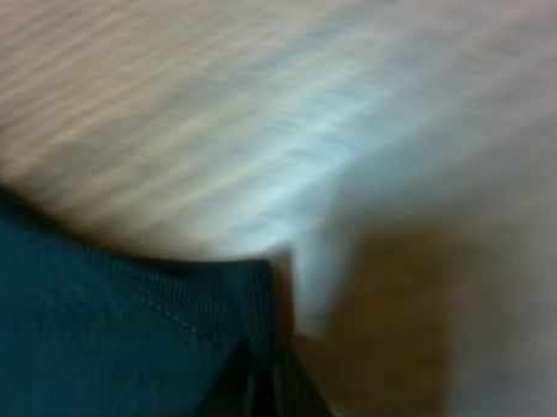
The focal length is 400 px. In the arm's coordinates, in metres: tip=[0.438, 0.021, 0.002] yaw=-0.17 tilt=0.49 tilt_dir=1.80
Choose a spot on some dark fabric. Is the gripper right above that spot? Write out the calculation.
Dark fabric: at (51, 337)
Spot straight below the gripper: (269, 351)
Error right in the picture ≈ -0.068 m
Error up in the picture ≈ 0.000 m
Picture right, in the arm's axes = (cos(yaw), sin(yaw)) = (cos(-0.17), sin(-0.17)) = (0.986, -0.169)
Picture up, in the arm's axes = (-sin(yaw), cos(yaw)) = (0.169, 0.986)
Move = error right × picture right + error up × picture up = -0.068 × (0.986, -0.169) + 0.000 × (0.169, 0.986) = (-0.067, 0.011) m
Target = tip + move = (0.438, 0.021) + (-0.067, 0.011) = (0.371, 0.032) m
Distance to move = √((-0.067)² + 0.011²) = 0.068 m
Lined up (within 0.02 m)? 0.068 ≥ 0.02, so no
